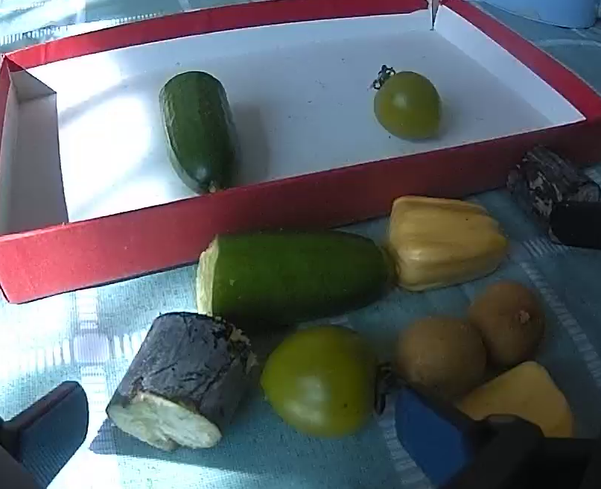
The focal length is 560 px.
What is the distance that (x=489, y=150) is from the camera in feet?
0.77

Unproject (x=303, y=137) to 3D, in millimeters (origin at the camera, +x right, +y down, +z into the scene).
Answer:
(2, -55, 283)

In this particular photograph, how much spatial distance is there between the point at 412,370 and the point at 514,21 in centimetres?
41.6

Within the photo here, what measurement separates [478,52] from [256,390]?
11.62 inches

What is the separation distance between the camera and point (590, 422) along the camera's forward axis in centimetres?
17.2

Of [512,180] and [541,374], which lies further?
[512,180]

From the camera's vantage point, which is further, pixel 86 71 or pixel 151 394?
pixel 86 71

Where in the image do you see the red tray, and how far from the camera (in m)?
(141,251), 0.199 m

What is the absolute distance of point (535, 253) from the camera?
23.4 centimetres

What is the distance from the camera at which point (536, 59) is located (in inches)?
12.38

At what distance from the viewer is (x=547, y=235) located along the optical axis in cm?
24.3

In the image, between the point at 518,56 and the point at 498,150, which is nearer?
the point at 498,150

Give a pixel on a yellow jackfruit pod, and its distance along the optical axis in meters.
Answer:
[443, 244], 0.203 meters

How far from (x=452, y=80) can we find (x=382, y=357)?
0.721 feet

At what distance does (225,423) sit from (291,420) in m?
0.02

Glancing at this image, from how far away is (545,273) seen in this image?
8.84 inches

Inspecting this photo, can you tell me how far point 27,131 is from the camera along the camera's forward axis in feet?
0.93

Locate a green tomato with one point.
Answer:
(407, 103)

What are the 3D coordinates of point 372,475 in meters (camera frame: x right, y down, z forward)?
(0.023, 0.070, 0.158)

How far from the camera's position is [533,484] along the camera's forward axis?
8.5 cm
